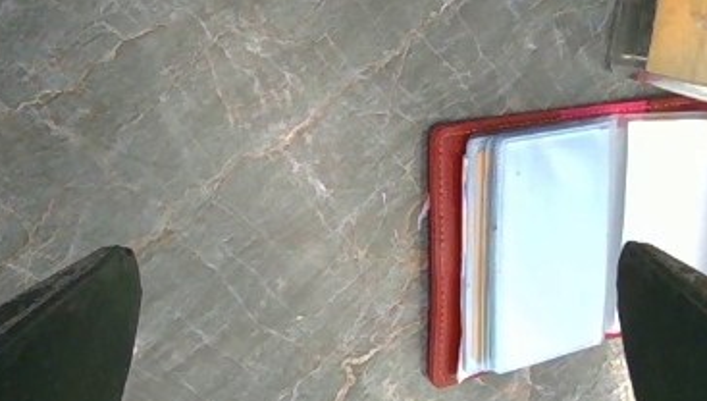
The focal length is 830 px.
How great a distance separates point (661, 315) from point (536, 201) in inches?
7.40

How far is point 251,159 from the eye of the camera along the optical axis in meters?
0.274

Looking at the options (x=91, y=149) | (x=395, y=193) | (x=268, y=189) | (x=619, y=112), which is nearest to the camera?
(x=91, y=149)

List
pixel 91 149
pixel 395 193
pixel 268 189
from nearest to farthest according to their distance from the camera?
1. pixel 91 149
2. pixel 268 189
3. pixel 395 193

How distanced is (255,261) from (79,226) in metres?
0.059

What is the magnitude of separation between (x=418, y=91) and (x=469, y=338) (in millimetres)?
97

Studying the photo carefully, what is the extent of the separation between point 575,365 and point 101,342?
0.273 metres

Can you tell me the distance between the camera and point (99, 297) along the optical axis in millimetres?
130

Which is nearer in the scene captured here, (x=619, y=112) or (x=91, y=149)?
(x=91, y=149)

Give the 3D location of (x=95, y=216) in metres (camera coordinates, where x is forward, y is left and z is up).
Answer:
(0.258, 0.078, -0.005)

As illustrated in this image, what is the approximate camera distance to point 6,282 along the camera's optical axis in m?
0.252

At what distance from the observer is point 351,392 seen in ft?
1.037

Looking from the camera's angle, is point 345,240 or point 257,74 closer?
point 257,74

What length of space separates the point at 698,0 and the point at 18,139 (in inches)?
9.01

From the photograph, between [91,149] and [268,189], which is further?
[268,189]

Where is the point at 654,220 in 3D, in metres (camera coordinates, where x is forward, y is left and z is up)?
(0.343, -0.125, -0.008)

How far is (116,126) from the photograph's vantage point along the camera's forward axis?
0.253m

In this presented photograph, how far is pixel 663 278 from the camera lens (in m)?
0.124

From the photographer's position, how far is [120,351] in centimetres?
14.2

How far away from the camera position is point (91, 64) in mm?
245

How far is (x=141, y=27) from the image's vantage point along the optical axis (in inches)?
9.77

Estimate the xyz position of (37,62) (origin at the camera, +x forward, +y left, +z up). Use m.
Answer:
(0.239, 0.090, 0.040)

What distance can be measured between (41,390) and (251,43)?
17.2 centimetres
